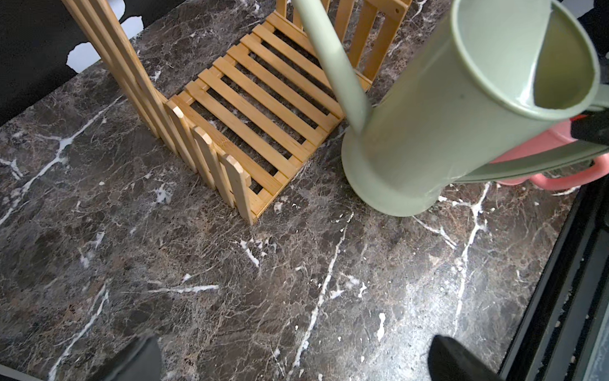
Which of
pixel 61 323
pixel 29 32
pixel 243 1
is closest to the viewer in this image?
pixel 61 323

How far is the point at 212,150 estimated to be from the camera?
0.809 ft

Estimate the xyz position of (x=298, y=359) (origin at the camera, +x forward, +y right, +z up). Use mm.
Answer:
(335, -8, -188)

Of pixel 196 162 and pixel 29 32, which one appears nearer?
pixel 196 162

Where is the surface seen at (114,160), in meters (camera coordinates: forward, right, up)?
(0.389, -0.273, 0.040)

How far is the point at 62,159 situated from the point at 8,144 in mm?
81

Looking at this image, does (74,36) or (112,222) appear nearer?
(112,222)

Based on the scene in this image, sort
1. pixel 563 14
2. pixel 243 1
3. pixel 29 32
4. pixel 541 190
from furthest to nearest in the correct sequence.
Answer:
pixel 243 1
pixel 541 190
pixel 29 32
pixel 563 14

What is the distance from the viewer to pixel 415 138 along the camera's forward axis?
254mm

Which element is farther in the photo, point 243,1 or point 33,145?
point 243,1

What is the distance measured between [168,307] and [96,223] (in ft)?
0.472

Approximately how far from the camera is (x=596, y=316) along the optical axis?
0.391 metres

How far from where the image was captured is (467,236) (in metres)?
0.411

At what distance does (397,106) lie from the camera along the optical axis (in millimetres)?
261

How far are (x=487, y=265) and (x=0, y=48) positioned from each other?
70.2 centimetres

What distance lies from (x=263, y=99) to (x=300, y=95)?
62 millimetres

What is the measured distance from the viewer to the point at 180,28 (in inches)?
19.04

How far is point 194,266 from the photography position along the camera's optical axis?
35.6 centimetres

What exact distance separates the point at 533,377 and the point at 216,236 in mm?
430

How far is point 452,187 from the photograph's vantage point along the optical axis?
43.4cm

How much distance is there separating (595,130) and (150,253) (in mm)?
447

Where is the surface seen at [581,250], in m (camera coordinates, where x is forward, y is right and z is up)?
(0.423, 0.399, -0.081)

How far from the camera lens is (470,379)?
0.249ft
